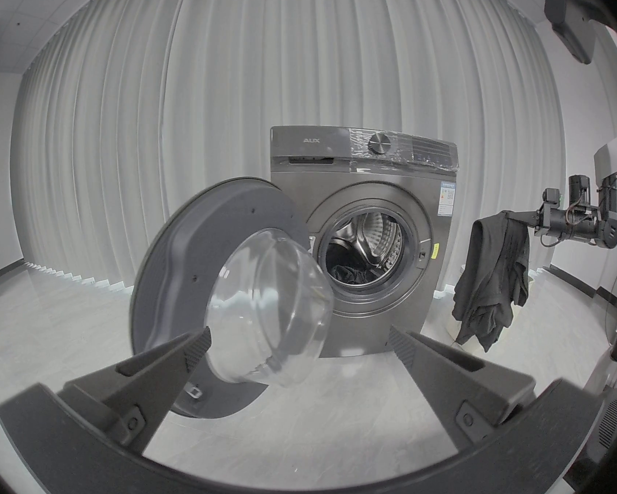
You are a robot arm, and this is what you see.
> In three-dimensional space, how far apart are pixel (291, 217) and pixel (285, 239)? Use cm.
6.6cm.
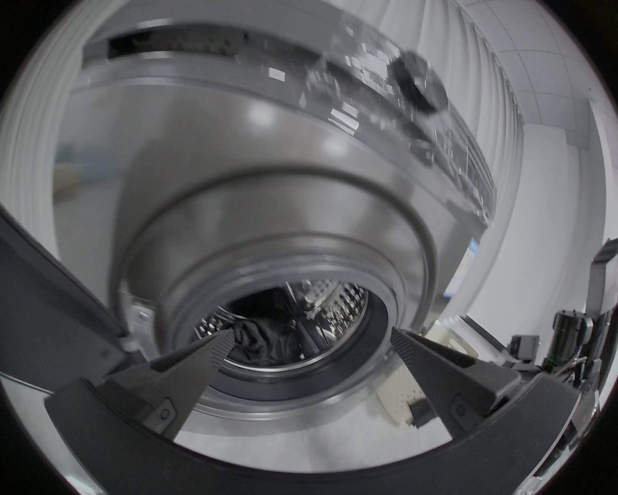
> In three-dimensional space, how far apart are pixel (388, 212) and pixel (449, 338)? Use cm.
94.5cm.
